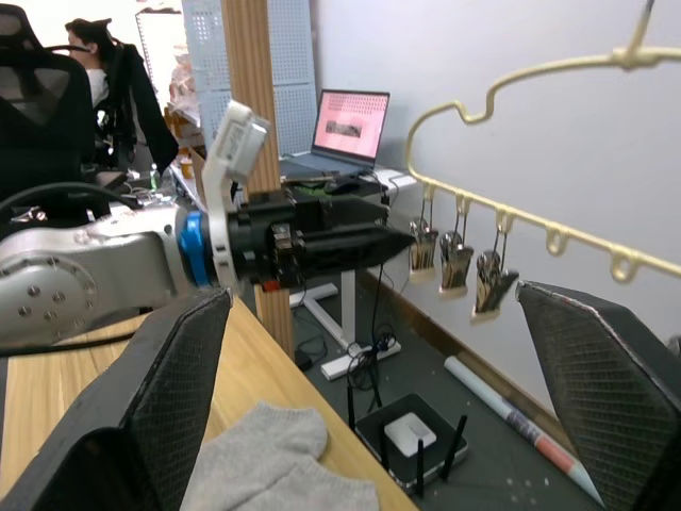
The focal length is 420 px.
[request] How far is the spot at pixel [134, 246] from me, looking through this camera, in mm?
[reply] 229 mm
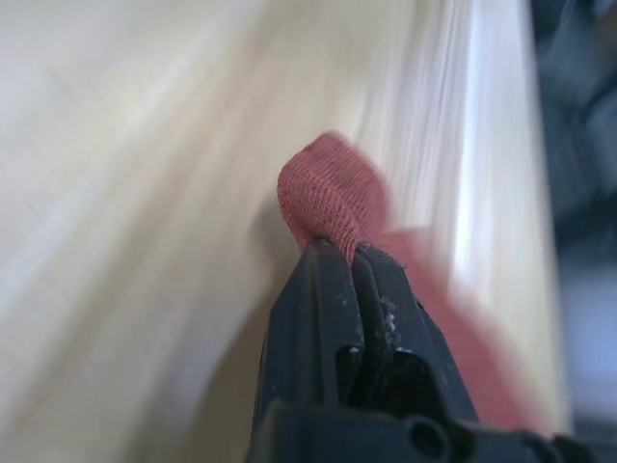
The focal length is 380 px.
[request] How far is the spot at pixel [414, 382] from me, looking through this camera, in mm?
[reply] 62 mm
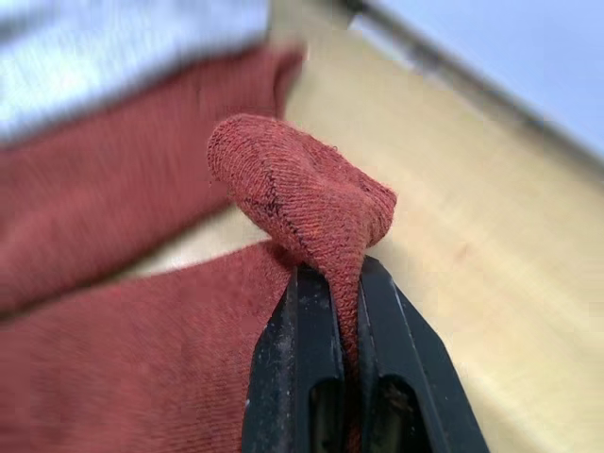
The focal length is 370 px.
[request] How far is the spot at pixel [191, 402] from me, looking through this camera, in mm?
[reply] 88 mm
